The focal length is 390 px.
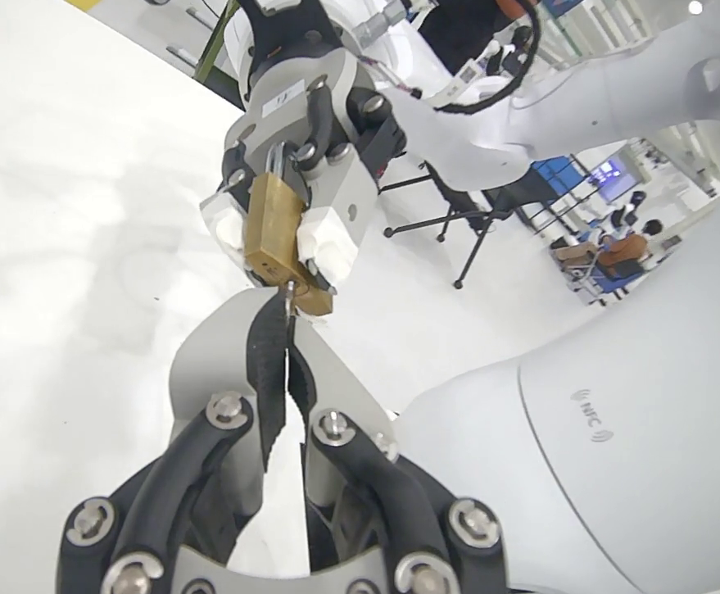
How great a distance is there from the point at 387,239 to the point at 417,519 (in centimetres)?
237.2

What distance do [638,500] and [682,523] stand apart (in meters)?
0.026

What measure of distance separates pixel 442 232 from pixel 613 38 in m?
3.675

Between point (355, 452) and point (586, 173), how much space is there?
569.7cm

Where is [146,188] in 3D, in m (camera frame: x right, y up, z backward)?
(-0.211, 0.110, -0.367)

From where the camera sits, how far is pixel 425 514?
0.227 feet

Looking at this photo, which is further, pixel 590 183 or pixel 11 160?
pixel 590 183

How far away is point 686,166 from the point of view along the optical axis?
15.668 feet

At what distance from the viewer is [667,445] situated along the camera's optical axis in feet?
0.847

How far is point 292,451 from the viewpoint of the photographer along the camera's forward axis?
0.311 metres

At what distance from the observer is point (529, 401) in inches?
12.87

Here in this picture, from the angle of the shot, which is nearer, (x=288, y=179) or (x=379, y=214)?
(x=288, y=179)

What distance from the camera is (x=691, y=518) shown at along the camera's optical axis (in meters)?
0.247

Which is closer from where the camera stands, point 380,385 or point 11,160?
point 11,160

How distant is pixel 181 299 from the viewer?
319 mm

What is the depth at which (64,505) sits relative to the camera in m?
0.177

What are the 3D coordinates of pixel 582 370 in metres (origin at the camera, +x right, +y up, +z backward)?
(0.164, -0.055, -0.311)
